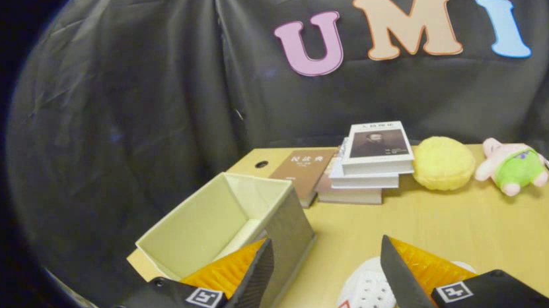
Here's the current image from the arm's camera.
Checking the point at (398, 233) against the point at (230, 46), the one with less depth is the point at (398, 233).
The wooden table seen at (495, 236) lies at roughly 21.8 cm from the camera.
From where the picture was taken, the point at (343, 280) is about 30.7 cm away.
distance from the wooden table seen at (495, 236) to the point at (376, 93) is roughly 72.3 cm
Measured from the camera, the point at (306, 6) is 70.8 cm away.
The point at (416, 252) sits 9.3 cm from the camera.
